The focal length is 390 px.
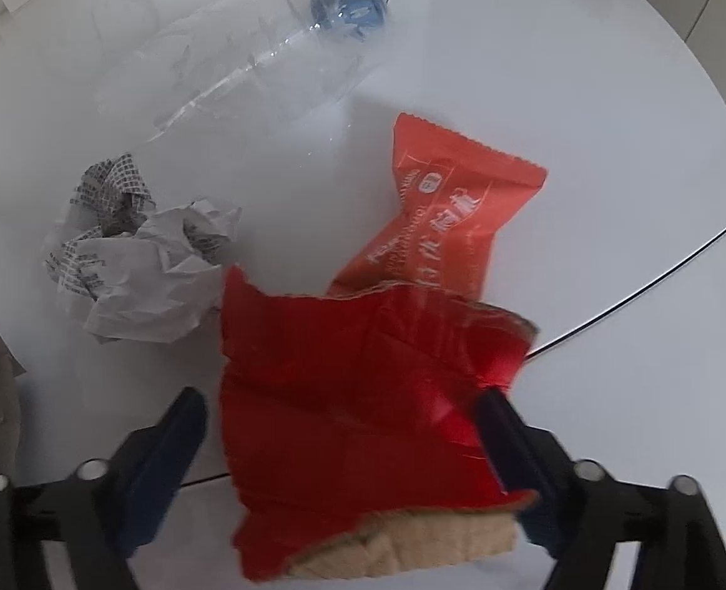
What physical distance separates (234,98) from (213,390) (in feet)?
0.458

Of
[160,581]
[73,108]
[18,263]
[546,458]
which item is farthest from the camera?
[73,108]

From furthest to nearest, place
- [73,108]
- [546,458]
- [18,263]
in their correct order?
[73,108] → [18,263] → [546,458]

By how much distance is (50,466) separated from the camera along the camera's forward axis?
0.361 feet

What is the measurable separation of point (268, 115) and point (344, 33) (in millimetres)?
76

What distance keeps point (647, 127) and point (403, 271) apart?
0.192m

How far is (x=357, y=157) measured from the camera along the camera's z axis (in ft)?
0.505

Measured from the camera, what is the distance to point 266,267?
138 millimetres

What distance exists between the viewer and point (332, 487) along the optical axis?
0.297 ft

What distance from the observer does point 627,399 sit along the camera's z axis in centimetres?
12.3

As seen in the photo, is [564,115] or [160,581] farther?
[564,115]

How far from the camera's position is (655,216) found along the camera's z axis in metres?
0.149

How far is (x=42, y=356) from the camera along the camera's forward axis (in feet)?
0.410

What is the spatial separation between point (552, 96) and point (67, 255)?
0.751 ft

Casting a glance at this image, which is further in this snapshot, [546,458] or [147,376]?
[147,376]

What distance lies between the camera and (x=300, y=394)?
10.6 centimetres

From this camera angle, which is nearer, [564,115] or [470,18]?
[564,115]

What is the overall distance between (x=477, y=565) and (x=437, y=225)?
11.8cm

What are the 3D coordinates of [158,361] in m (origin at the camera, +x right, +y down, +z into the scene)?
(-0.075, 0.025, 0.126)

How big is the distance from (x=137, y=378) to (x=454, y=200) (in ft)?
0.423

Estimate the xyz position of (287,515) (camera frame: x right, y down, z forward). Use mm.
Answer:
(-19, 58, 89)

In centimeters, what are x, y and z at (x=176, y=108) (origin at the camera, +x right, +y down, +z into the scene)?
(-9.6, -9.8, 16.7)

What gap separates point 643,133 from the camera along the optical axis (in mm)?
166
